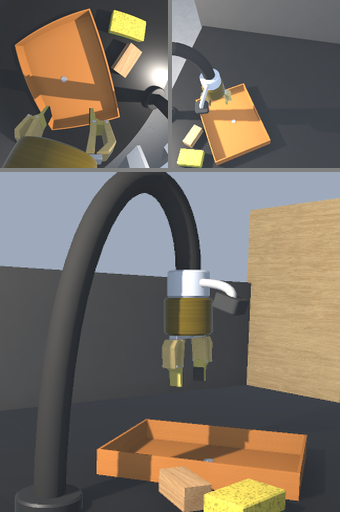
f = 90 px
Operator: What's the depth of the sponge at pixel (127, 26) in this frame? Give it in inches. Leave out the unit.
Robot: 7.5
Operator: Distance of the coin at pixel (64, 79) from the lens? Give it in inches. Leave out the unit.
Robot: 11.0
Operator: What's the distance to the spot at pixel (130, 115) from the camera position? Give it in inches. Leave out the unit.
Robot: 12.0
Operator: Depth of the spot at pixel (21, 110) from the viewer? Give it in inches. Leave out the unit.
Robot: 13.7
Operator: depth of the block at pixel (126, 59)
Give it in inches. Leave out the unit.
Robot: 8.6
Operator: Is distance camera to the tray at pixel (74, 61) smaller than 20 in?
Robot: yes
